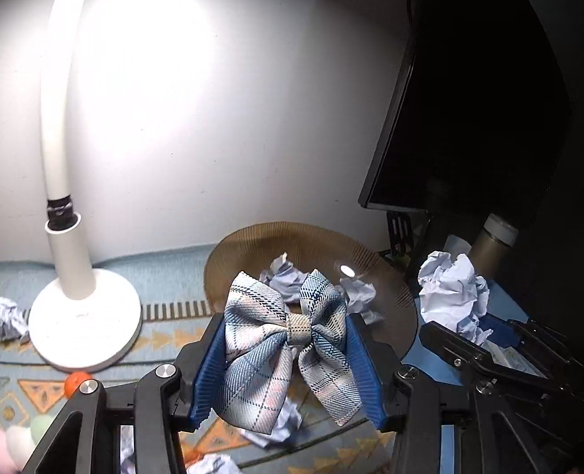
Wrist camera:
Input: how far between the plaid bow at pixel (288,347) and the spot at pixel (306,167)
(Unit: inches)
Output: roughly 12.6 in
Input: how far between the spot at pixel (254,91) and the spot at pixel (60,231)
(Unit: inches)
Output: roughly 10.9 in
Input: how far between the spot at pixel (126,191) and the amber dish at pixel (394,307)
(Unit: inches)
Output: roughly 15.3 in
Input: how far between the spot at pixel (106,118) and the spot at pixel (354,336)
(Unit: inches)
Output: roughly 12.9 in
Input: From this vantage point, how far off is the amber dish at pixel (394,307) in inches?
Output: roughly 13.5 in
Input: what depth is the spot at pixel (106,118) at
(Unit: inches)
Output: roughly 9.4 in
